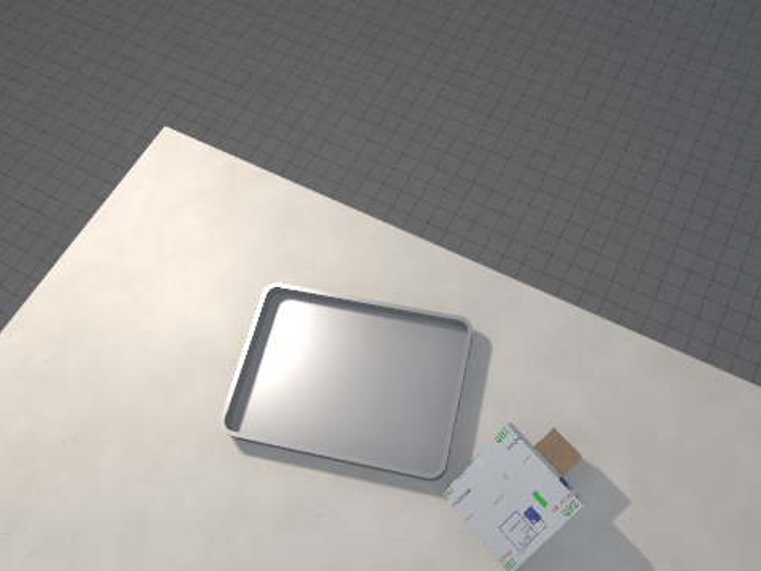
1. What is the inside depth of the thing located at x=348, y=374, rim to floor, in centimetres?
2.1
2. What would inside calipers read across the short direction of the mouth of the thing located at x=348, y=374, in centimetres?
17.9
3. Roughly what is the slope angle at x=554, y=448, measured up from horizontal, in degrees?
0
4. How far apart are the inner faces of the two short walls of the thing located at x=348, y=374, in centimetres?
25.0
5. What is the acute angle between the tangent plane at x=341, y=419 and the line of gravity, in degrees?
90
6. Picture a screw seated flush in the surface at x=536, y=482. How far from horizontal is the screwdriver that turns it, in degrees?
55
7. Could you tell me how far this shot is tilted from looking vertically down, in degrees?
24
